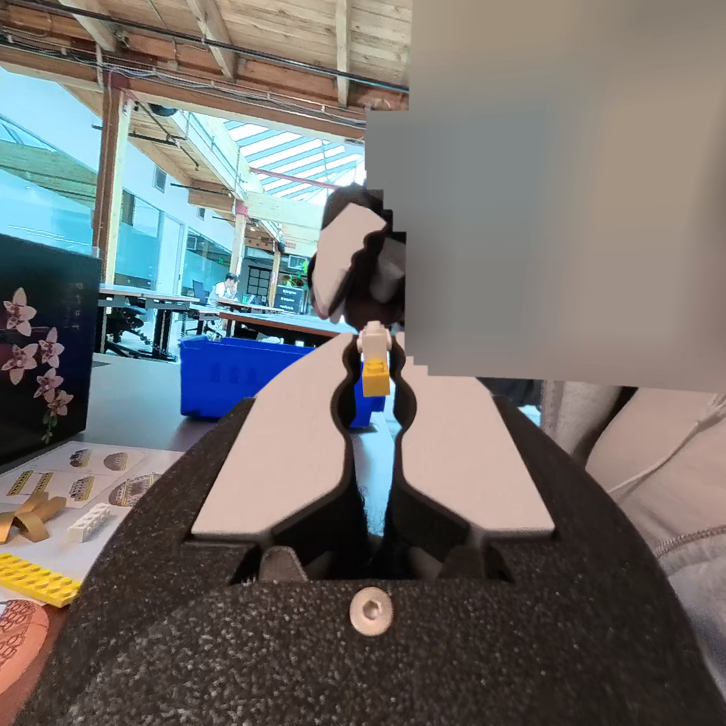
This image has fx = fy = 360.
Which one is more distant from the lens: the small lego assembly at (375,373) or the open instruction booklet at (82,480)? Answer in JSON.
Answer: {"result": "open instruction booklet"}
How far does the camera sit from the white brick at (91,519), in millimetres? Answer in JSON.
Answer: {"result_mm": 246}
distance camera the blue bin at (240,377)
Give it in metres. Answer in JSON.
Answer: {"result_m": 0.497}
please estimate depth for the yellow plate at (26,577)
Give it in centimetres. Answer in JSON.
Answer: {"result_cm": 19.2}
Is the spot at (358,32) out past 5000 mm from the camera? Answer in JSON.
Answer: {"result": false}
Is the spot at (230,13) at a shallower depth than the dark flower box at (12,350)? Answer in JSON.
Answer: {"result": false}
